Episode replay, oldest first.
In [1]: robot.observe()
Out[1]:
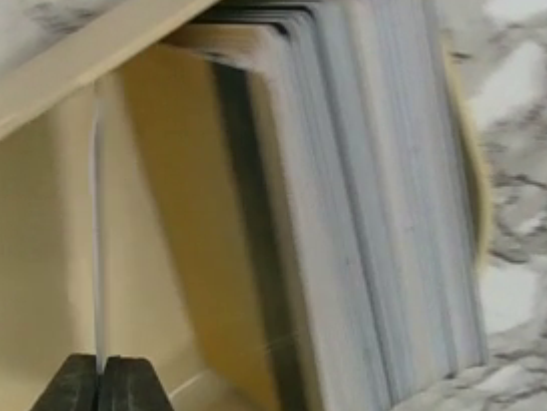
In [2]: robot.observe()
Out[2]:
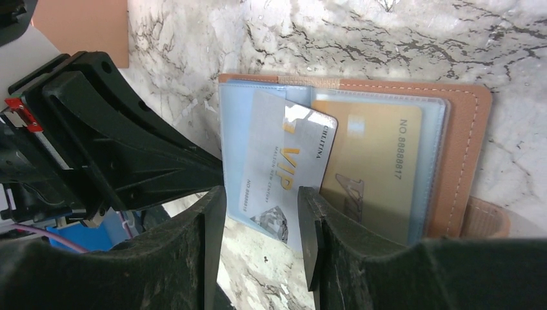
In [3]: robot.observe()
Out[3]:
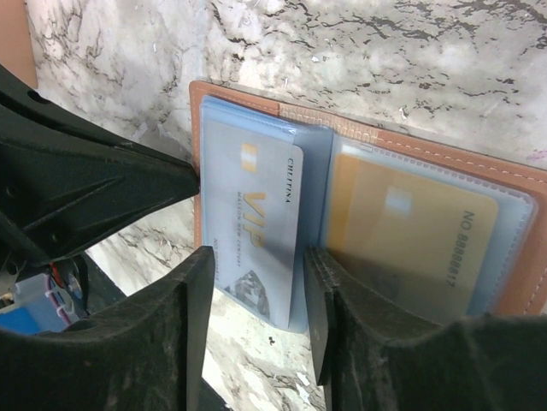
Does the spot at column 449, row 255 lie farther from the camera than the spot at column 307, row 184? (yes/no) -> No.
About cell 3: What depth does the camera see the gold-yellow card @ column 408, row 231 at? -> 11.9 centimeters.
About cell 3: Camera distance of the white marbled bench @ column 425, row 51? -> 10.7 centimeters.
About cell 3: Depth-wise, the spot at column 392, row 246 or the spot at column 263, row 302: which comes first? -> The spot at column 392, row 246.
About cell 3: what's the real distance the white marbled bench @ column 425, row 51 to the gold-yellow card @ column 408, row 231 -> 5.4 centimeters.
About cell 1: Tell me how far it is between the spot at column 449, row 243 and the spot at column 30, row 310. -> 9.5 centimeters.
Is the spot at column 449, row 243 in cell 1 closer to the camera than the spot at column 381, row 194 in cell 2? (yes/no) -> No.
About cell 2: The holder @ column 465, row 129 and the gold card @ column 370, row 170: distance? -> 4.0 centimeters.
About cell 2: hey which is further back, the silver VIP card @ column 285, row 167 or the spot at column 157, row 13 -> The spot at column 157, row 13.
